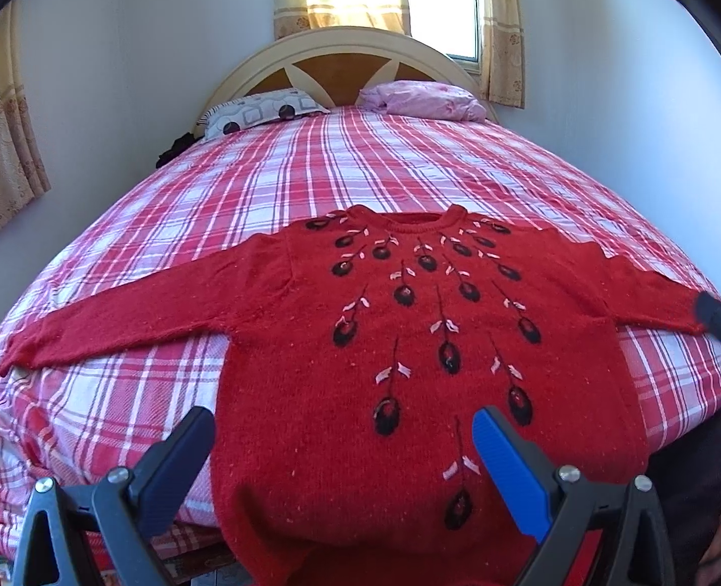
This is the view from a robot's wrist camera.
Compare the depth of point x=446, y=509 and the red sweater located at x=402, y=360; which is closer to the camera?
point x=446, y=509
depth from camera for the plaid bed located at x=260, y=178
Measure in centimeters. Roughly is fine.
54
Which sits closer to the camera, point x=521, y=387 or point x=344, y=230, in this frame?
point x=521, y=387
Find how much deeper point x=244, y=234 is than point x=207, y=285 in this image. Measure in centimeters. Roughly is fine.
9
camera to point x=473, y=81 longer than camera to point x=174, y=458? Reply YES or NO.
YES
